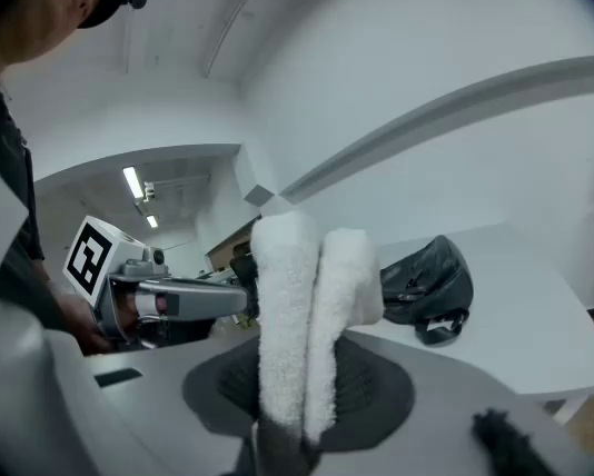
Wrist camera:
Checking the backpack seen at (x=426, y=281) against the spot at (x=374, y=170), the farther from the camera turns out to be the spot at (x=374, y=170).
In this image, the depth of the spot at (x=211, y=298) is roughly 14 cm.
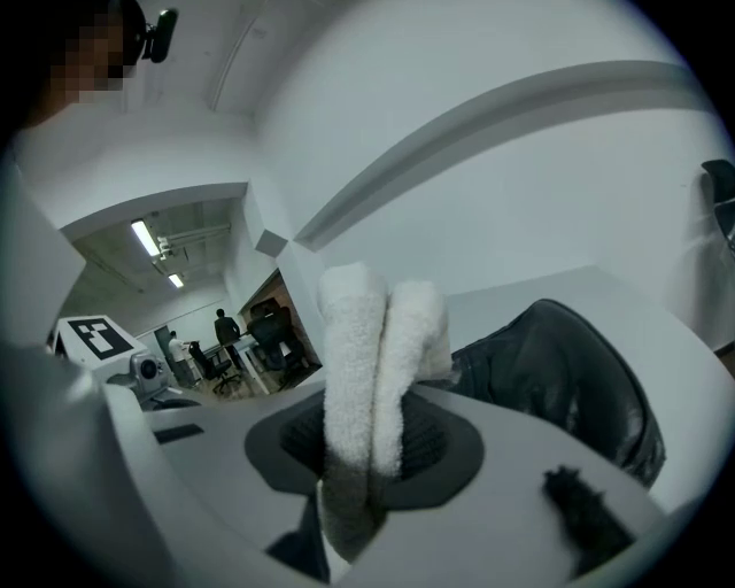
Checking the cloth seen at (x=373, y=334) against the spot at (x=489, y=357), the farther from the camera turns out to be the spot at (x=489, y=357).
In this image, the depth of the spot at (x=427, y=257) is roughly 85 cm.
